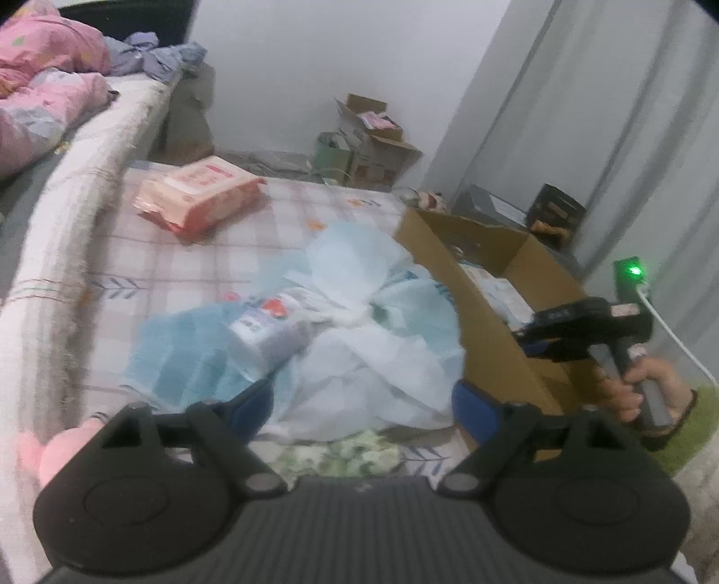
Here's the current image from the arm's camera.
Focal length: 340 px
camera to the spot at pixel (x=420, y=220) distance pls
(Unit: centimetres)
38.8 centimeters
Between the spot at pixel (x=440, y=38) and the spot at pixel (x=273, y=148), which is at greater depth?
The spot at pixel (x=273, y=148)
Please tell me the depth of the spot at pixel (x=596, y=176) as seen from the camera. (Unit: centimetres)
111.1 centimeters
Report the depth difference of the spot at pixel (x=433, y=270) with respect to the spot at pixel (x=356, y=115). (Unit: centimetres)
-125.4 centimeters
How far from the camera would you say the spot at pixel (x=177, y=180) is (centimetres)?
39.2 centimeters
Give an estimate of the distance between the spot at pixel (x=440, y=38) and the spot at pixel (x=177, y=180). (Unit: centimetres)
172.6 centimeters
